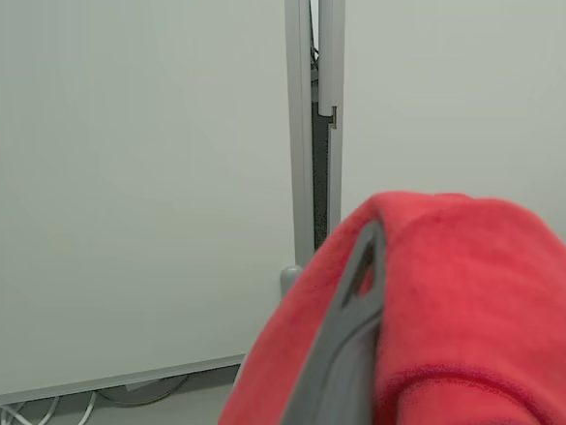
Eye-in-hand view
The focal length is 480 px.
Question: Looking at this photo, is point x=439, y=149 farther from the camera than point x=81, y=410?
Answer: no

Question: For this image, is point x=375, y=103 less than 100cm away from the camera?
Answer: yes

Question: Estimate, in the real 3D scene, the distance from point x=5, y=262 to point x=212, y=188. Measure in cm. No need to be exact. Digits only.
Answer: 29

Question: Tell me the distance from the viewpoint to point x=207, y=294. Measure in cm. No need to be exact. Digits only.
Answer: 79

